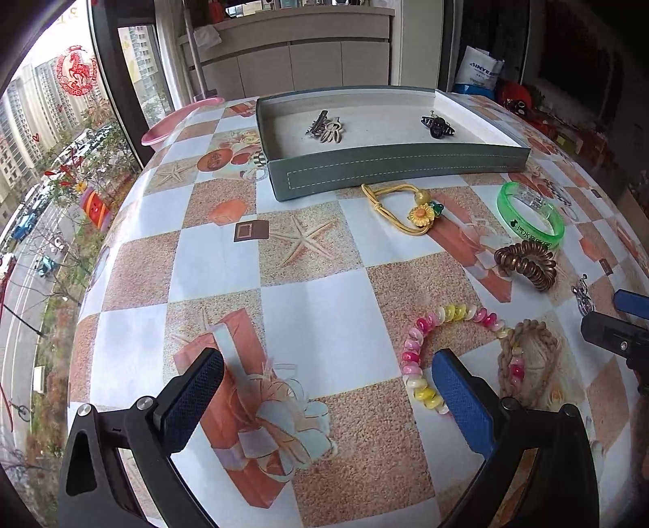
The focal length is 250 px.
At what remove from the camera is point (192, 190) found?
19.8cm

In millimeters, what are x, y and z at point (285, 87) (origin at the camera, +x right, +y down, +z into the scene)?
(-239, -1093, 1126)

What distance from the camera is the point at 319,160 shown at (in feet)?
0.53

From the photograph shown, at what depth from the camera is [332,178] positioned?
0.585ft

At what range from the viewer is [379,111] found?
28.9 centimetres

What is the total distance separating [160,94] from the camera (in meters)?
0.90

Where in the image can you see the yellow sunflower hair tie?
[406,207]

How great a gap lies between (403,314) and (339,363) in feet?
0.14

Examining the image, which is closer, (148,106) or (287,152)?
(287,152)

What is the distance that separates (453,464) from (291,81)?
159.7 centimetres

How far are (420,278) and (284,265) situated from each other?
0.272 feet

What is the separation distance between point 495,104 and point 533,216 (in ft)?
1.60

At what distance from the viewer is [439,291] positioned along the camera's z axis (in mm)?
137

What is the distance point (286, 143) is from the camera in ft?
0.79

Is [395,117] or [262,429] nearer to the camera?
[262,429]

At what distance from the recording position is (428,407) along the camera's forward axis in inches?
3.89

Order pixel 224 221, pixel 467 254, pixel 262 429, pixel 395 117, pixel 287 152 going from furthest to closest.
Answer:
pixel 395 117, pixel 287 152, pixel 224 221, pixel 467 254, pixel 262 429

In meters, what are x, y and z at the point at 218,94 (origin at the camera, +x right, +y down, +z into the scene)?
(-0.620, -1.045, 1.050)

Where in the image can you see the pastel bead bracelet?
[426, 349]
